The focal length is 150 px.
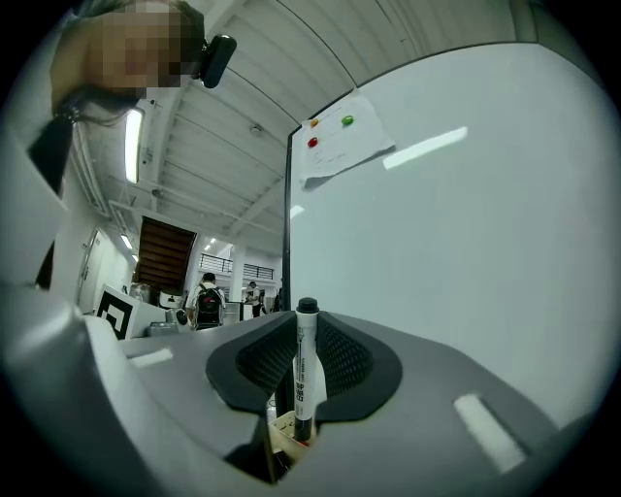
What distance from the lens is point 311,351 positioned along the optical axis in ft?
0.33

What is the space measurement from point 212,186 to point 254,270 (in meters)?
2.40

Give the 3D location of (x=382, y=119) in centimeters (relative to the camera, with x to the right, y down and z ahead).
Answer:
(13.2, -23.3, 20.5)

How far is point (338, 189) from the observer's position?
0.755 feet

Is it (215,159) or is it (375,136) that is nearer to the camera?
(375,136)

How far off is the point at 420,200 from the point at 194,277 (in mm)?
3321

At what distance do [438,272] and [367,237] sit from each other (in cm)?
9.1

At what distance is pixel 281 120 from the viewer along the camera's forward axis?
1.22m

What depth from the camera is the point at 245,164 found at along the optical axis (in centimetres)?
168.0

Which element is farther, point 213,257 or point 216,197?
point 213,257

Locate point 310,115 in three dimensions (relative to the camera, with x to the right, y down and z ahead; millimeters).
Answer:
(-11, -1315, 1181)

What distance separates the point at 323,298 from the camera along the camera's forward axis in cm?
19.7

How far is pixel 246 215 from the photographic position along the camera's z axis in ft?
8.37

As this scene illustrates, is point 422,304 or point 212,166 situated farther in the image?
point 212,166

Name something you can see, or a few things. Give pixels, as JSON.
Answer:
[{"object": "tan holder", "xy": [283, 434]}, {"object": "upright marker", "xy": [303, 381]}]

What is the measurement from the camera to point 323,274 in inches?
8.19

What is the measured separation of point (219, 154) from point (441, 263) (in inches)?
86.20

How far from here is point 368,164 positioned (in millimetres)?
205
